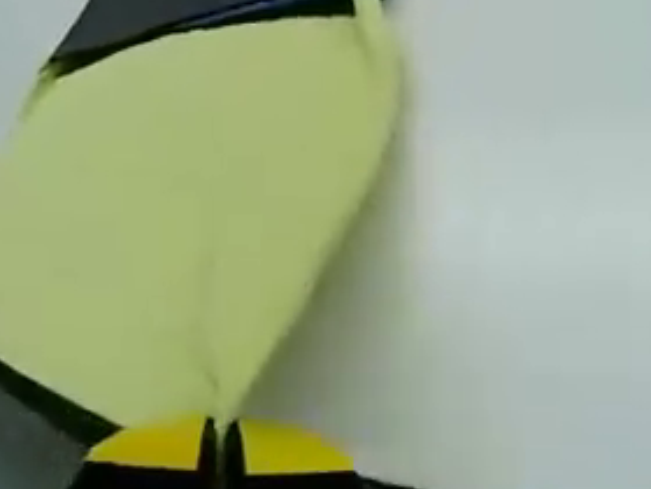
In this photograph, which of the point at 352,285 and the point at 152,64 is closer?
the point at 352,285

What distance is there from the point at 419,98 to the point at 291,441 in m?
0.154

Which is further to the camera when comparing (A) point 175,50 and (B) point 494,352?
(A) point 175,50

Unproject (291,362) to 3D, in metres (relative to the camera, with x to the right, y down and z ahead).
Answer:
(-0.012, 0.047, 0.193)

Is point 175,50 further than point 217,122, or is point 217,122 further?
point 175,50

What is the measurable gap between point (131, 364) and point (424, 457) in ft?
0.388

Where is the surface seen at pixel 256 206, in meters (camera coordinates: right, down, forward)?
(-0.027, -0.015, 0.193)

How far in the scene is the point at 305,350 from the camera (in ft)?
0.630

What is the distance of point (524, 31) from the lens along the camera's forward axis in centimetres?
19.0

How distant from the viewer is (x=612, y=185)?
0.517 feet

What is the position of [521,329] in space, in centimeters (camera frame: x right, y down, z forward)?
(6.9, 3.0, 16.0)

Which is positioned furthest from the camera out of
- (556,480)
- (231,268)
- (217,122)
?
(217,122)

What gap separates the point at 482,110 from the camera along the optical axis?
0.190 meters

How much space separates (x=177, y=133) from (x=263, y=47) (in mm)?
64

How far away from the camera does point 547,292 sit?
15.9 cm

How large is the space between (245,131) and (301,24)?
78 mm

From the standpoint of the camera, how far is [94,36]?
0.323 meters

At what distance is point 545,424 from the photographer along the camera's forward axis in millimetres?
146

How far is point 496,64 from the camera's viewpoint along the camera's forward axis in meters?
0.193

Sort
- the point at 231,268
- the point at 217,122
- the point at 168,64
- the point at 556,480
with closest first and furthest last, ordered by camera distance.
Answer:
the point at 556,480 < the point at 231,268 < the point at 217,122 < the point at 168,64

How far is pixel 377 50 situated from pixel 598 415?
176 millimetres

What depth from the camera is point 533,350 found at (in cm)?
15.6
